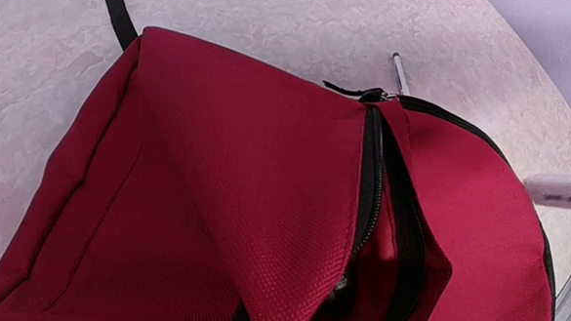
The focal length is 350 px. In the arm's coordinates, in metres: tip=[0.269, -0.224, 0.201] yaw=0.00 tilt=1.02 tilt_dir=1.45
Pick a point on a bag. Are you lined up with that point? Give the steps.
Bag: pixel (227, 209)
Where the gripper would land, going straight down: (223, 310)
Gap right in the image ≈ -0.012 m
Gap up in the image ≈ 0.027 m
Image right, in the arm's axes = (cos(yaw), sin(yaw)) = (cos(0.00), sin(0.00)) = (1.000, 0.000)
Image up, in the arm's axes = (-sin(yaw), cos(yaw)) = (0.000, 1.000)
Move = gap right · image right + gap up · image up = -0.012 · (1.000, 0.000) + 0.027 · (0.000, 1.000) = (-0.012, 0.027) m
Goal = tip + move = (0.269, -0.224) + (-0.012, 0.027) = (0.257, -0.197) m
Length of the move = √((-0.012)² + 0.027²) = 0.030 m
Lined up (within 0.02 m)? 0.030 ≥ 0.02, so no
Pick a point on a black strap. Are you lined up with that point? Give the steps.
Black strap: pixel (126, 32)
Where the gripper would land, going straight down: (223, 310)
Gap right in the image ≈ -0.130 m
Gap up in the image ≈ 0.297 m
Image right, in the arm's axes = (cos(yaw), sin(yaw)) = (cos(0.00), sin(0.00)) = (1.000, 0.000)
Image up, in the arm's axes = (-sin(yaw), cos(yaw)) = (0.000, 1.000)
Move = gap right · image right + gap up · image up = -0.130 · (1.000, 0.000) + 0.297 · (0.000, 1.000) = (-0.130, 0.297) m
Goal = tip + move = (0.269, -0.224) + (-0.130, 0.297) = (0.139, 0.073) m
Length of the move = √((-0.130)² + 0.297²) = 0.324 m
Lined up (within 0.02 m)? 0.324 ≥ 0.02, so no
